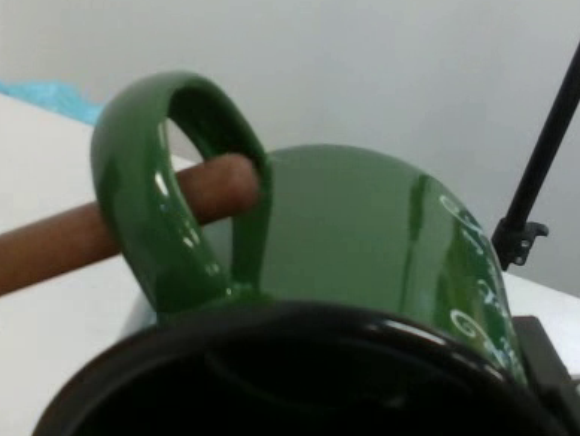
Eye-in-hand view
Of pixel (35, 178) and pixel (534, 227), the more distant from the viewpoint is pixel (534, 227).
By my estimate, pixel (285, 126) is 43 inches from the camera.
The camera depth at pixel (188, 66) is 42 inches.
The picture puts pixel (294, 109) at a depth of 42 inches.
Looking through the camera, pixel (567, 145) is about 39 inches away.
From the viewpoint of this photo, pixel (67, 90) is 31 inches away.
